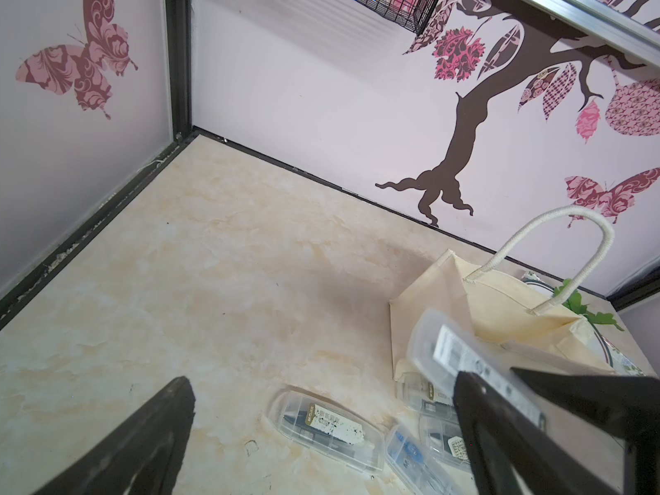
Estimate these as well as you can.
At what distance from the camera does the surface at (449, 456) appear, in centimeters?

I'd estimate 35.9 cm.

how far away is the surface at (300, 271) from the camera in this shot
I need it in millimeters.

462 mm from the camera.

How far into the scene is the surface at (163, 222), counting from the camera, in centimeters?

Around 42.2 cm.

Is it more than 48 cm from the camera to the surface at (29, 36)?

No.

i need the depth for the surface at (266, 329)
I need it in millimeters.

The surface at (266, 329) sits about 383 mm away.

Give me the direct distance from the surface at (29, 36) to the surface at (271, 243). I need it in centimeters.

35.6 cm

